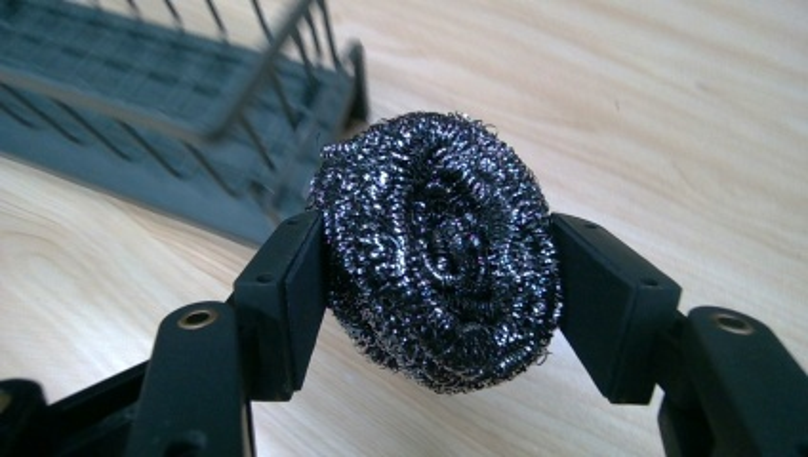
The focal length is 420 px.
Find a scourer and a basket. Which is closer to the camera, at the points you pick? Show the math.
Scourer: at (444, 288), depth ≈ 8.3 cm
Basket: at (178, 101), depth ≈ 20.6 cm
Compare the depths: 8.3 < 20.6
Answer: scourer
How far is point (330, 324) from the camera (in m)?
0.195
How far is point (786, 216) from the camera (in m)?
0.212
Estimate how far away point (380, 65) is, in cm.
25.8
